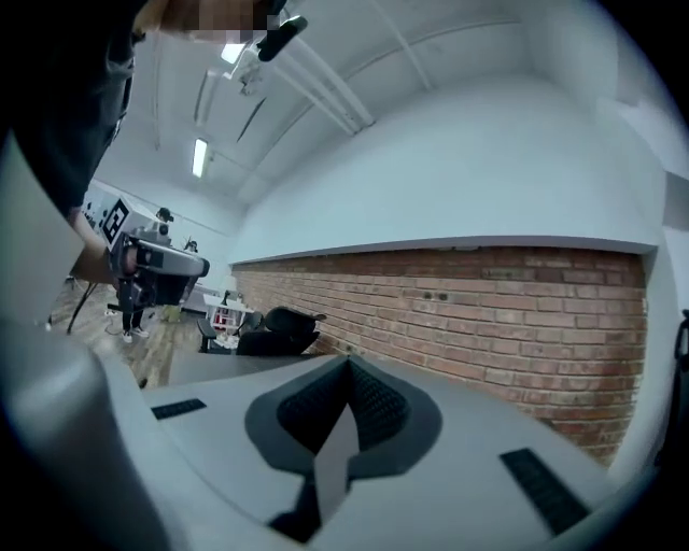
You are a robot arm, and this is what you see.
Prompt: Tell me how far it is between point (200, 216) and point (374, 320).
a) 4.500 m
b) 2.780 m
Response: a

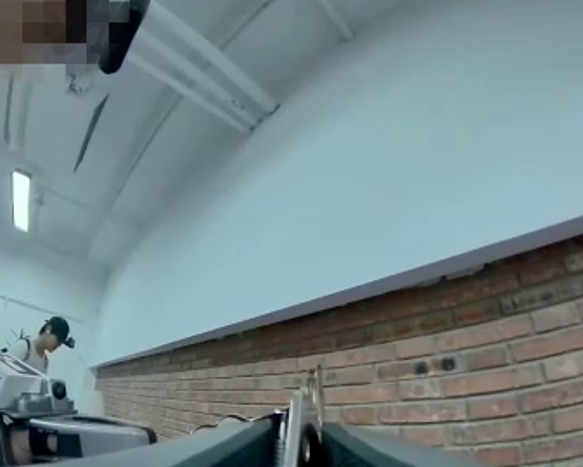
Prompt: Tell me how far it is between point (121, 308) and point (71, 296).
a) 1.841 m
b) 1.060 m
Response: a

